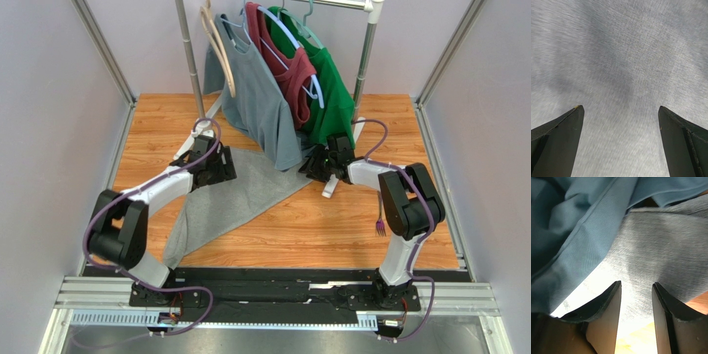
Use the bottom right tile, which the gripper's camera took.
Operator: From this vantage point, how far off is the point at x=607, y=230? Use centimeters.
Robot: Estimated at 12 centimeters.
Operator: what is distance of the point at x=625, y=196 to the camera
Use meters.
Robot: Its depth is about 0.11 meters.
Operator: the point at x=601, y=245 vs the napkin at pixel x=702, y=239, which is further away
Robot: It's the point at x=601, y=245.
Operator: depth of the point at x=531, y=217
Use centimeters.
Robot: The depth is 16 centimeters.
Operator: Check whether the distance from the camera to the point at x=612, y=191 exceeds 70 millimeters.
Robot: yes
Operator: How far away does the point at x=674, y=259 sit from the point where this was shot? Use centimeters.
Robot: Its depth is about 12 centimeters.
